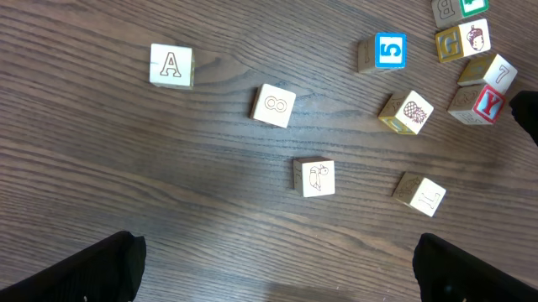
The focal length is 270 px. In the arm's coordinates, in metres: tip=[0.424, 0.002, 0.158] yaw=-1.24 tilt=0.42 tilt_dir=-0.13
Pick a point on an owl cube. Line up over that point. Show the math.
Owl cube: at (314, 168)
Where the gripper would land: (234, 174)
Offset right in the image ≈ 0.066 m
Offset up in the image ≈ 0.009 m
Image right, in the arm's axes = (cos(yaw), sin(yaw)) = (cos(-1.24), sin(-1.24)) = (0.325, -0.946)
Image up, in the arm's axes = (-sin(yaw), cos(yaw)) = (0.946, 0.325)
Move = offset right × image right + offset up × image up = 0.066 × (0.325, -0.946) + 0.009 × (0.946, 0.325) = (0.030, -0.060) m
Goal = tip + move = (0.424, 0.002) + (0.030, -0.060) = (0.454, -0.058) m
Length of the move = √(0.030² + (-0.060)²) = 0.067 m
Lined up before moving (within 0.02 m)? 0.067 ≥ 0.02, so no
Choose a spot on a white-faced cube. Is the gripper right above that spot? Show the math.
White-faced cube: at (172, 58)
Where the gripper would land: (234, 174)
Offset right in the image ≈ -0.050 m
Offset up in the image ≈ 0.095 m
Image right, in the arm's axes = (cos(yaw), sin(yaw)) = (cos(-1.24), sin(-1.24)) = (0.325, -0.946)
Image up, in the arm's axes = (-sin(yaw), cos(yaw)) = (0.946, 0.325)
Move = offset right × image right + offset up × image up = -0.050 × (0.325, -0.946) + 0.095 × (0.946, 0.325) = (0.074, 0.078) m
Goal = tip + move = (0.424, 0.002) + (0.074, 0.078) = (0.498, 0.080) m
Length of the move = √(0.074² + 0.078²) = 0.108 m
Lined up (within 0.02 m)? 0.108 ≥ 0.02, so no
